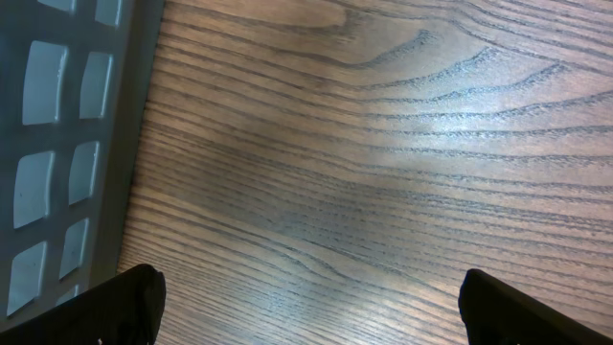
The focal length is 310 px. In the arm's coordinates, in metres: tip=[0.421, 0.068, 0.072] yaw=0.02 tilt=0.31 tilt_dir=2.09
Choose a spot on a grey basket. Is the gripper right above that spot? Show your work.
Grey basket: pixel (78, 43)
Going straight down, the gripper lands at: (327, 210)
Error right in the image ≈ -0.081 m
Error up in the image ≈ 0.074 m
Image right, in the arm's axes = (cos(yaw), sin(yaw)) = (cos(0.02), sin(0.02)) = (1.000, 0.020)
Image up, in the arm's axes = (-sin(yaw), cos(yaw)) = (-0.020, 1.000)
Move = error right × image right + error up × image up = -0.081 × (1.000, 0.020) + 0.074 × (-0.020, 1.000) = (-0.082, 0.072) m
New position = tip + move = (0.421, 0.068) + (-0.082, 0.072) = (0.339, 0.140) m
Length of the move = √((-0.082)² + 0.072²) = 0.109 m
Lined up (within 0.02 m)? 0.109 ≥ 0.02, so no
